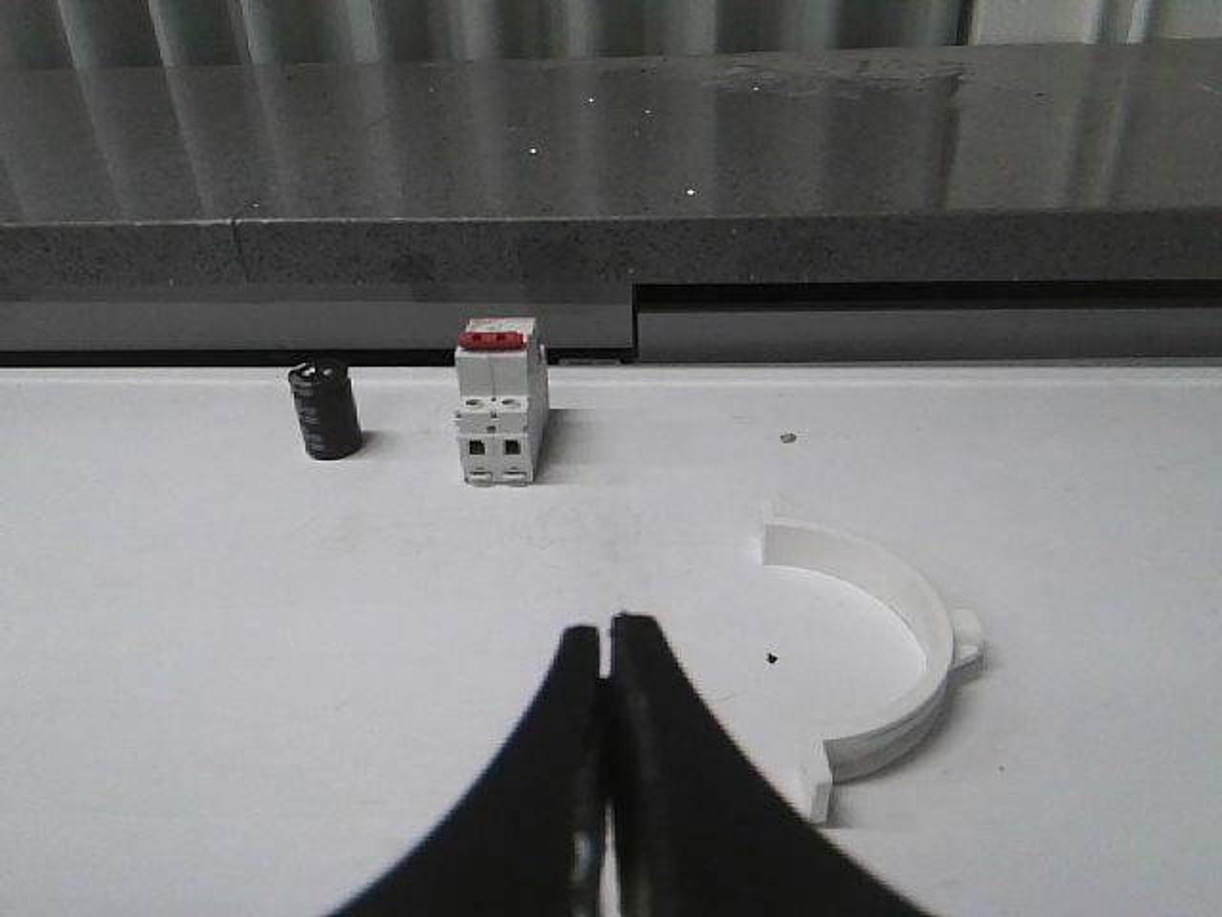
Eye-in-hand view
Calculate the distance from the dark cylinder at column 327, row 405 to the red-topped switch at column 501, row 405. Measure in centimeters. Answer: 9.7
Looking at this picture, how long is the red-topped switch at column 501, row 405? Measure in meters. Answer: 0.083
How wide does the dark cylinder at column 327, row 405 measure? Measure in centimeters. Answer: 2.9
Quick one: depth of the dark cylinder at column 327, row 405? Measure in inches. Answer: 19.0
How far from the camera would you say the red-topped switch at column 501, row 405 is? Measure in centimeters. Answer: 45.1
